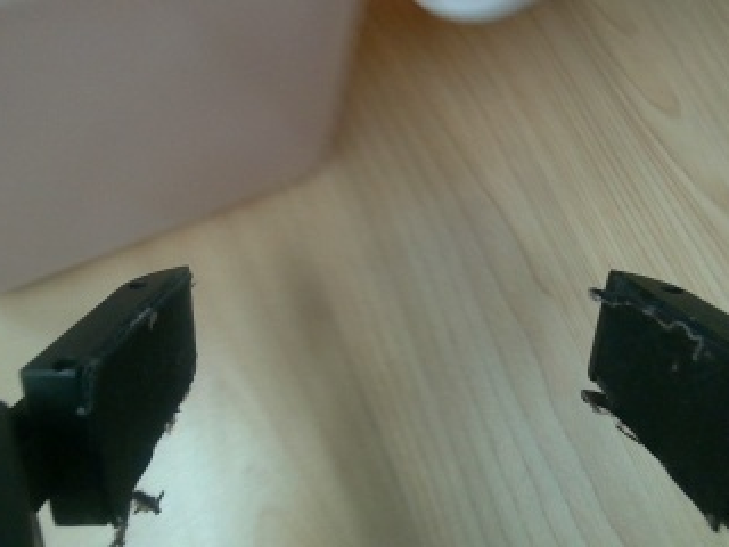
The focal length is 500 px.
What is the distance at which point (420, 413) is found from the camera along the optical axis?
17.9 cm

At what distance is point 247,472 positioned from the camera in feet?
0.55

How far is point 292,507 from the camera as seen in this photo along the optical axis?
0.17m

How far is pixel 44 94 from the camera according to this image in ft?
0.31

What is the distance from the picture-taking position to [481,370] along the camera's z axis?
0.607 feet

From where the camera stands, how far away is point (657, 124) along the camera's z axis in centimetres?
21.7

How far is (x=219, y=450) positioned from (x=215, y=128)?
0.11 meters

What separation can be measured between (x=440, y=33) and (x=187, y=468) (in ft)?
0.64

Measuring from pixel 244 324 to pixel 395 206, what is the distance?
0.237 ft

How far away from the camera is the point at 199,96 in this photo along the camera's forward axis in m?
0.12

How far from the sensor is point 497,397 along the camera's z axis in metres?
0.18

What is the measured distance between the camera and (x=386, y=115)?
199 millimetres

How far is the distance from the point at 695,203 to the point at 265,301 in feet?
0.60

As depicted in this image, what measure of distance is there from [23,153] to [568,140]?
0.632 feet

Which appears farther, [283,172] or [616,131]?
[616,131]

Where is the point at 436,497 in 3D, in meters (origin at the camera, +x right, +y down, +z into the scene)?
(0.025, 0.079, 0.174)

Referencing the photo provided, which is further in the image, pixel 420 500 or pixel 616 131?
pixel 616 131

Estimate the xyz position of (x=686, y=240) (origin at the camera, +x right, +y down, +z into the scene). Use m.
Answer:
(0.132, -0.014, 0.208)

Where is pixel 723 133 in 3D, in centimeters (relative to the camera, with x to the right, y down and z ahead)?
(15.6, -6.1, 22.1)

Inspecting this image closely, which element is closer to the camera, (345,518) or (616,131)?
(345,518)

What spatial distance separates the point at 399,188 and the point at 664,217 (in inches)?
4.37
